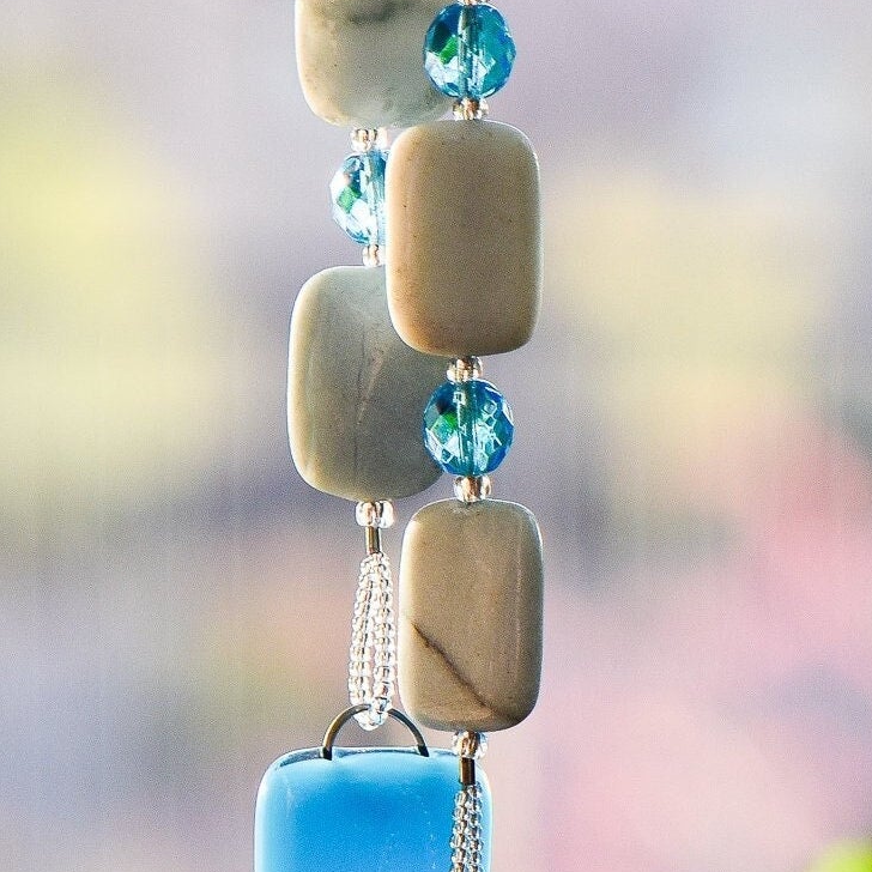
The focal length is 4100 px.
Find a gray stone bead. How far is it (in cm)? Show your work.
Pixel: (470, 617)
Edges: (465, 730), (476, 503)
Size in the image = √((476 − 465)² + (730 − 503)²) = 227 px
True size ≈ 2.1 cm
Depth = focal length × true size / size in the image = 4100 × 2.1 / 227 = 37.9 cm
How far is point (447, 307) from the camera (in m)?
0.378
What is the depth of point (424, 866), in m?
0.382
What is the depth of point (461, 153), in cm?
37.7
